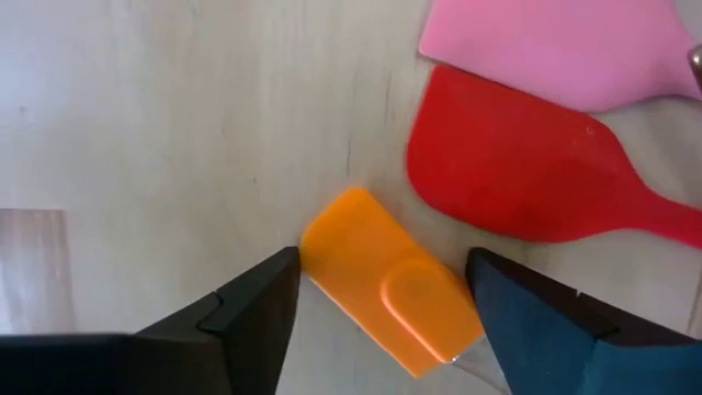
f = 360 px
To bring the tool in line with the red spatula near 520,166, nudge it right.
To bring the tool in line with the pink spoon near 590,54, nudge it right.
In the gripper's camera frame, the direction toward the pink spoon near 590,54 is up.
For pointing at the red spatula near 520,166, the required shift in the wrist image is up.
Relative to the camera, the red spatula near 520,166 sits at a depth of 4 inches.
